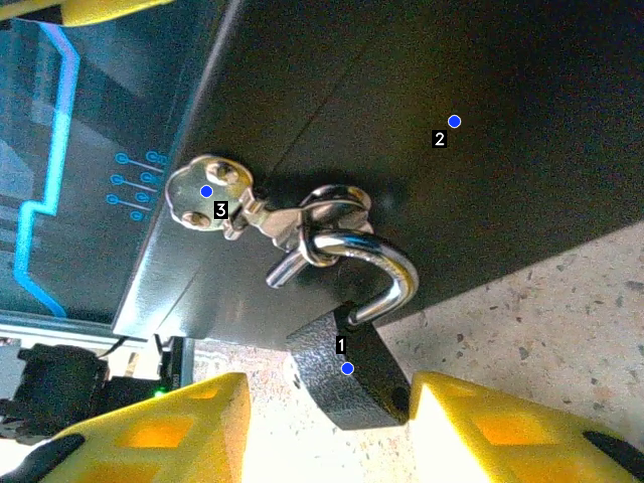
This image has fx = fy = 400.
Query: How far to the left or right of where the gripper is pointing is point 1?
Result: right 0.4 cm
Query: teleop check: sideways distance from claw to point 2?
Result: right 2.0 cm
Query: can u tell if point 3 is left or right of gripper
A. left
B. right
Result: A
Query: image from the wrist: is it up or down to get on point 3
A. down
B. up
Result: B
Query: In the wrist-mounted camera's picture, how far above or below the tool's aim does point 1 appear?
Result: up 0.5 cm
